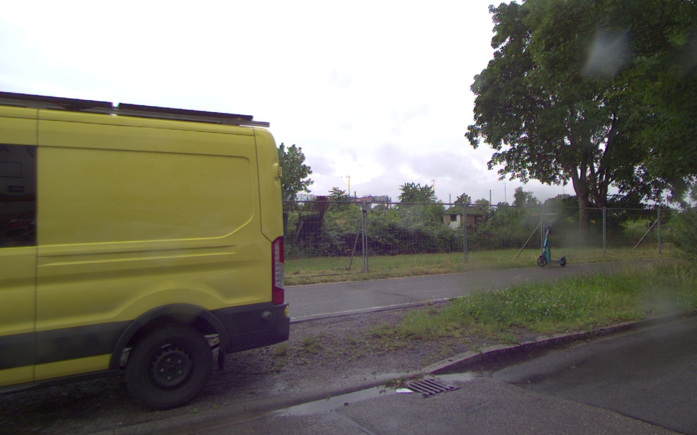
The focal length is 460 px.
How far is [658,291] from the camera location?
8.75 metres

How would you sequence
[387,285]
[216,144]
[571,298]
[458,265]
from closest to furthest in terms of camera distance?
[216,144] < [571,298] < [387,285] < [458,265]

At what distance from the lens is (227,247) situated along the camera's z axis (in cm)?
418

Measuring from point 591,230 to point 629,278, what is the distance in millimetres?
22019

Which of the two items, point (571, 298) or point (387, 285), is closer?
point (571, 298)

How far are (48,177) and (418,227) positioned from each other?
19709mm

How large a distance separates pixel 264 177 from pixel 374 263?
894cm

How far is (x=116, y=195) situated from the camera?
3723mm

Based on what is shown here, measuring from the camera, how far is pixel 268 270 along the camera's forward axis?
14.3 feet

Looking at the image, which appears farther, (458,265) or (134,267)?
(458,265)

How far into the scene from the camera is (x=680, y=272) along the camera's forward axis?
10316 millimetres

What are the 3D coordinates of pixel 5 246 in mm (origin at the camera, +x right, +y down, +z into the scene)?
(-2484, 202, 3366)

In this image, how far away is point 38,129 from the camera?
3.46 meters

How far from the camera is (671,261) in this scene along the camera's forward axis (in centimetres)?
1138

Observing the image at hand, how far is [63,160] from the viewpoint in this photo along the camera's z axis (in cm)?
354

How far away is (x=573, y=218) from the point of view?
3113 cm

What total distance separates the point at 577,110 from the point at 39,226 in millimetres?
24651

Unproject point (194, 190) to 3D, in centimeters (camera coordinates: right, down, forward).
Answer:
(-135, -22, 402)

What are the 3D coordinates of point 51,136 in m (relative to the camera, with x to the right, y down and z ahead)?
(-2.27, -0.60, 3.52)

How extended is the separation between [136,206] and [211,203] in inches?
23.9

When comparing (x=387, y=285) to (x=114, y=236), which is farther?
(x=387, y=285)

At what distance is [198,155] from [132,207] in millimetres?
692

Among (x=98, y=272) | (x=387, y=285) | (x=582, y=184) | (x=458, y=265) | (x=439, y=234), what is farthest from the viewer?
(x=582, y=184)
